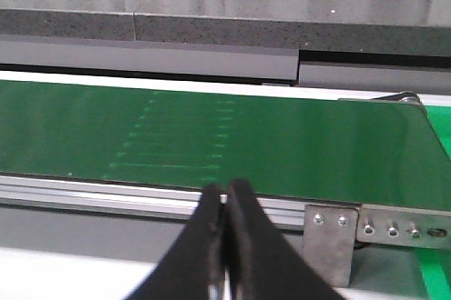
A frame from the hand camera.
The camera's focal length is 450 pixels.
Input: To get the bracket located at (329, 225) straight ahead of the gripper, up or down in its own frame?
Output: down
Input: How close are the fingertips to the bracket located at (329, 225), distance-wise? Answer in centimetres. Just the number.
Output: 20.2
